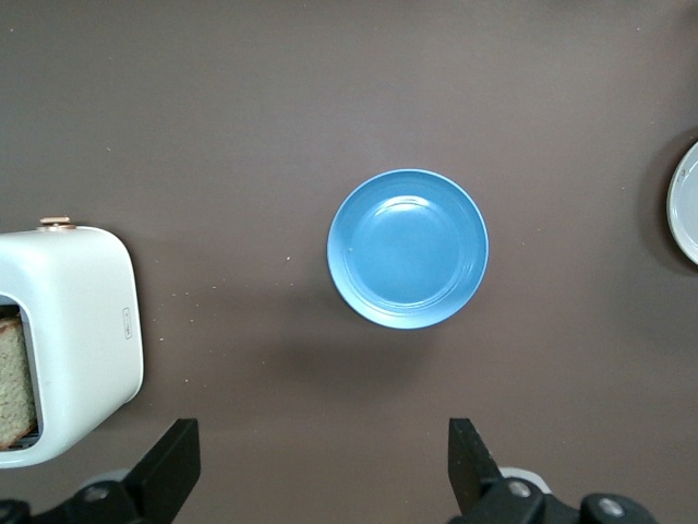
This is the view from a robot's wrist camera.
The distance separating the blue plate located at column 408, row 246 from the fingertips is thirty-nine centimetres.
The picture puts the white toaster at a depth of forty-one centimetres.
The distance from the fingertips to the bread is thirty-eight centimetres.
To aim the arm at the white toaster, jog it twenty-seven centimetres left and three centimetres up.
